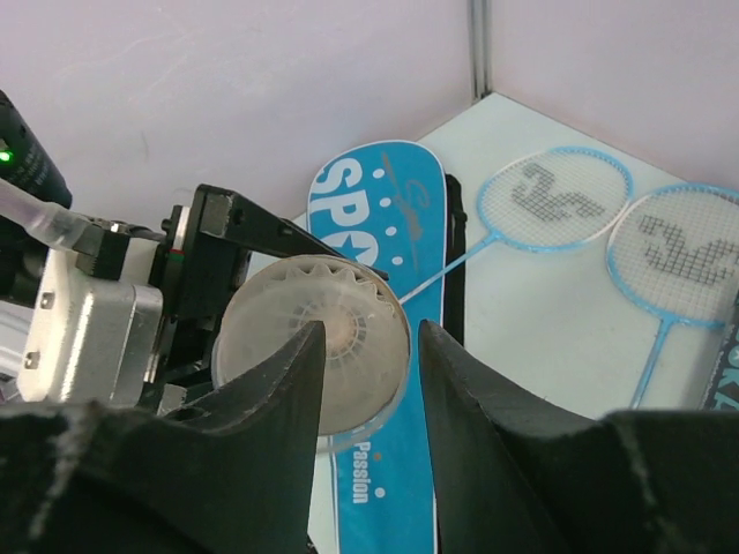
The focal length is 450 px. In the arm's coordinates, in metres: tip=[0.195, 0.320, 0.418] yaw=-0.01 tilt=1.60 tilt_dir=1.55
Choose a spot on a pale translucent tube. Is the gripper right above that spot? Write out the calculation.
Pale translucent tube: at (58, 227)
Where the gripper would land: (378, 347)
Gap right in the image ≈ -0.096 m
Gap up in the image ≈ 0.026 m
Image right, in the arm's axes = (cos(yaw), sin(yaw)) = (cos(-0.01), sin(-0.01)) = (1.000, -0.010)
Image up, in the arm's axes = (-sin(yaw), cos(yaw)) = (0.010, 1.000)
Move = gap right × image right + gap up × image up = -0.096 × (1.000, -0.010) + 0.026 × (0.010, 1.000) = (-0.096, 0.027) m
Goal = tip + move = (0.195, 0.320) + (-0.096, 0.027) = (0.099, 0.347) m
Length of the move = √((-0.096)² + 0.027²) = 0.100 m
Lined up (within 0.02 m)? 0.100 ≥ 0.02, so no
